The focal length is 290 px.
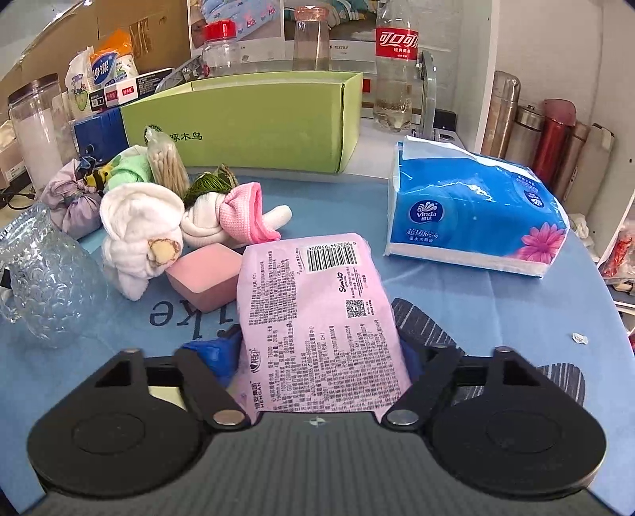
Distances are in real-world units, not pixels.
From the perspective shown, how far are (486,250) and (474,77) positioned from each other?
298 mm

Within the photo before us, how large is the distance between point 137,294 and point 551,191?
0.69 meters

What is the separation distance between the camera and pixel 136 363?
0.07 meters

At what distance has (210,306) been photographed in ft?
0.57

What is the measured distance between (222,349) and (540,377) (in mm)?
104

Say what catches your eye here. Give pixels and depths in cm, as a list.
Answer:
- pink sponge (203,278): 17.2 cm
- blue tissue pack (468,214): 16.8 cm
- pink-and-white sock (238,214): 18.8 cm
- pink tissue pack (314,290): 13.2 cm
- green box (246,127): 26.5 cm
- white rolled cloth (139,222): 15.0 cm

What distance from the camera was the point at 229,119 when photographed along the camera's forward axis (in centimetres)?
26.2

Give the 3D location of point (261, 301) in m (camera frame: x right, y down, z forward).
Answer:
(-0.025, 0.019, 0.130)

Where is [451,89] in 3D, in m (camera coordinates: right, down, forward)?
(0.244, -0.311, 0.439)

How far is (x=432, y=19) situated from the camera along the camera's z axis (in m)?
0.37

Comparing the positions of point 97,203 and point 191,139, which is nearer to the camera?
point 97,203

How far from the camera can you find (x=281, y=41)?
441 mm

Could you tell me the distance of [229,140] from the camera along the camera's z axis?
0.28 meters

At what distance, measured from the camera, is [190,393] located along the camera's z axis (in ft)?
0.21

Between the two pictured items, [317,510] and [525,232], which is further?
[525,232]

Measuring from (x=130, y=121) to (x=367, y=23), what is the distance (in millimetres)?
420

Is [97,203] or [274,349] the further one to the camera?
[97,203]

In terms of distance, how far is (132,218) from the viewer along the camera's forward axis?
5.85 inches
